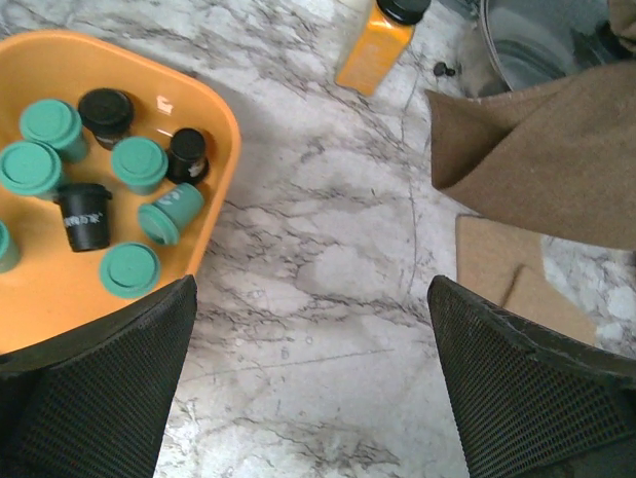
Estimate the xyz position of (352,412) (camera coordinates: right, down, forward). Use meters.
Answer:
(0.028, 0.137, 0.317)

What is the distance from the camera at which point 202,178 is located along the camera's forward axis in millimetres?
320

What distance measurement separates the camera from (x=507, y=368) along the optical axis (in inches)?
3.41

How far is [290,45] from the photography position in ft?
1.295

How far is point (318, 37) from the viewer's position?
0.408 meters

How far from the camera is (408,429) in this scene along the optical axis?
0.327 meters

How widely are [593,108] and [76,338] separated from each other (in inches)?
15.97

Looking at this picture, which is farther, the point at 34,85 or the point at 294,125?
the point at 294,125

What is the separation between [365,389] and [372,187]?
178 millimetres

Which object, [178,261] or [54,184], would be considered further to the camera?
[178,261]

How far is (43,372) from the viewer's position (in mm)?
69

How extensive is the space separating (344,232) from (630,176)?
25.2 cm

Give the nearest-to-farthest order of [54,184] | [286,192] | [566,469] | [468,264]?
[566,469] < [54,184] < [286,192] < [468,264]

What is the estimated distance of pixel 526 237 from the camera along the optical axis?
1.336 ft

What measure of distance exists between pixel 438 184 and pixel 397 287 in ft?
0.380

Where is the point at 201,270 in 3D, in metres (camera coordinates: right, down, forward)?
(-0.089, 0.025, 0.311)

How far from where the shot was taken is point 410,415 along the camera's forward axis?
33.0 centimetres

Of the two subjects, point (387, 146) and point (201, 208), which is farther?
point (387, 146)

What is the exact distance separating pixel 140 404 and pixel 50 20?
0.361 metres

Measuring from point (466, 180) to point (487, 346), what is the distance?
0.978 ft

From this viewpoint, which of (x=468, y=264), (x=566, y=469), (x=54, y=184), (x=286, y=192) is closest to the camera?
(x=566, y=469)

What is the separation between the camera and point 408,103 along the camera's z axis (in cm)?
42.0

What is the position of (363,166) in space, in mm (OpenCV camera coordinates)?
(43, -69, 382)
